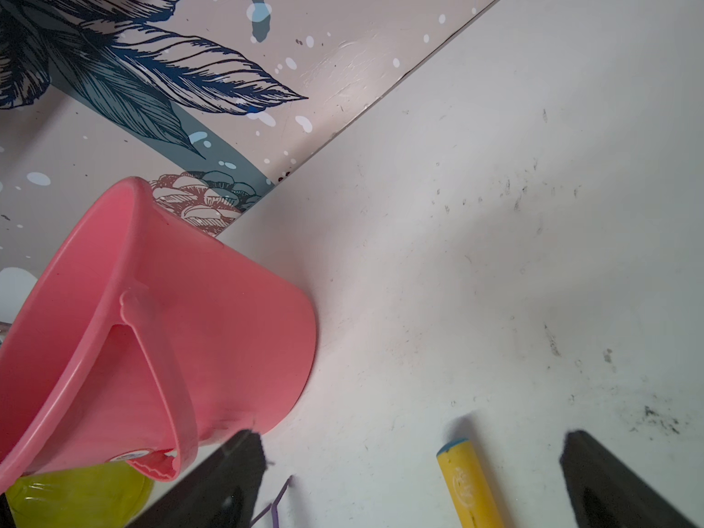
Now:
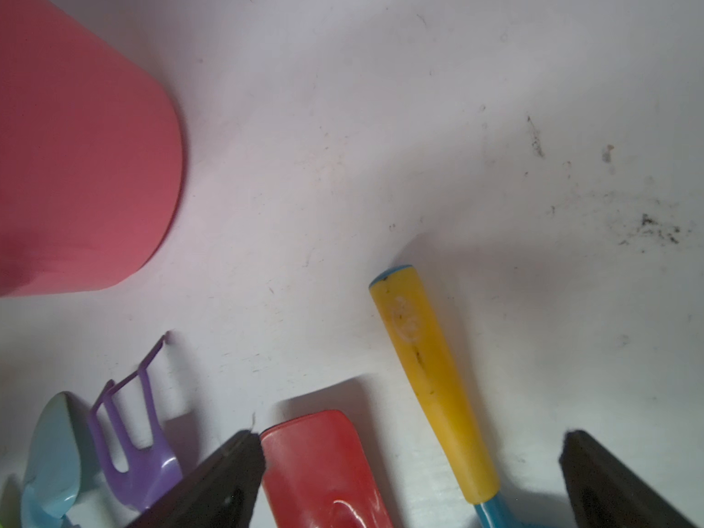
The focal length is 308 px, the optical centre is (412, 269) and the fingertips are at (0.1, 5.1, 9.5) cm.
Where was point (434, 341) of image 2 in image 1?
[486, 507]
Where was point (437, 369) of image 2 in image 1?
out of view
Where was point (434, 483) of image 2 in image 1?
out of view
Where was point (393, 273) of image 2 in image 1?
[453, 446]
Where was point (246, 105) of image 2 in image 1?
[357, 309]
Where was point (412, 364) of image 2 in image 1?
[469, 527]
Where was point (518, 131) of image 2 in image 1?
[539, 335]
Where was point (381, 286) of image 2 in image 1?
[444, 456]
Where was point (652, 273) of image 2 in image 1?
[661, 460]
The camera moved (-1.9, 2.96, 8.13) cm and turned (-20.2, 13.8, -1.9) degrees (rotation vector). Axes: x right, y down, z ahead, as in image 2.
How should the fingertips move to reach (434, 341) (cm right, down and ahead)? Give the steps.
In image 1: (486, 507)
Lens distortion: small
Corrected for the turn = (486, 507) rotated by (20.2, -13.8, 1.9) degrees = (399, 363)
Parallax in x = 399 − 434 = -35 px
Pixels from centre = 399 − 412 = -13 px
Depth = (focal length × move right − pixels from centre × move ahead) ÷ parallax = (308 × (-1.9) − (-13) × 8.13) ÷ (-35) = (-585.2 − (-105.69)) ÷ (-35) = -479.51 ÷ (-35) = 13.7 cm
Right of the camera ≈ 1.0 cm
Down from the camera ≈ 3.0 cm
Offset = (right, down, depth) − fingertips = (1.0, 3.0, 13.7) − (0.1, 5.1, 9.5) = (0.9, -2.1, 4.2) cm
Is that point where the fingertips would close? no
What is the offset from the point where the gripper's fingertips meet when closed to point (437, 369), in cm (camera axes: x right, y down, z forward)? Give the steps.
In image 1: out of view, so can't triangulate
Depth by eye ≈ 13.8 cm
Right of the camera ≈ 1.1 cm
Down from the camera ≈ 4.2 cm
Offset = (right, down, depth) − fingertips = (1.1, 4.2, 13.8) − (0.1, 5.1, 9.5) = (1.0, -0.9, 4.3) cm
Is that point where the fingertips would close? no
